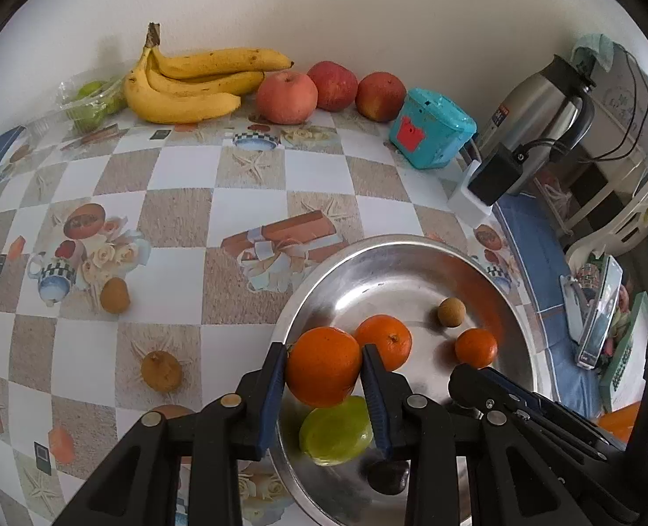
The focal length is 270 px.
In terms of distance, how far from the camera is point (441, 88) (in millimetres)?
388

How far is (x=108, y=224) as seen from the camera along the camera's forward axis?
0.18 m

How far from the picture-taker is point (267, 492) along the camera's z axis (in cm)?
12.2

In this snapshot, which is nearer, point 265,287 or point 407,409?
point 407,409

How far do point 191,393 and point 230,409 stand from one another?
0.10m

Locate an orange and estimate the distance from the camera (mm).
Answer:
(323, 366), 98 mm

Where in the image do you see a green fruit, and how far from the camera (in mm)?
(336,430), 126 mm

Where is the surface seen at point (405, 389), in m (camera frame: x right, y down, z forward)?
(0.028, 0.043, 0.081)

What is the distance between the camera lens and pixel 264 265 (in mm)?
200

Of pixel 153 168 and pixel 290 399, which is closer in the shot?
pixel 290 399

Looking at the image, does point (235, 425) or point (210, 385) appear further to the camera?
point (210, 385)

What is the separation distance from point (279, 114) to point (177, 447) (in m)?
0.31

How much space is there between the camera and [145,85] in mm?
224

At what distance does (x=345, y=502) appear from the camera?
0.393ft

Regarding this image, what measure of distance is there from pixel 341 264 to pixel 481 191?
0.21 meters

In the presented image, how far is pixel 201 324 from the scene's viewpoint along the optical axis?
0.549 feet

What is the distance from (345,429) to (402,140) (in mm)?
320

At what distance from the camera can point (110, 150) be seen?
21.6cm

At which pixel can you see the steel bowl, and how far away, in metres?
(408, 250), 0.206 metres

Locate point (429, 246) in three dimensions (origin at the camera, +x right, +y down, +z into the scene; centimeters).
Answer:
(8.6, -1.4, 20.8)
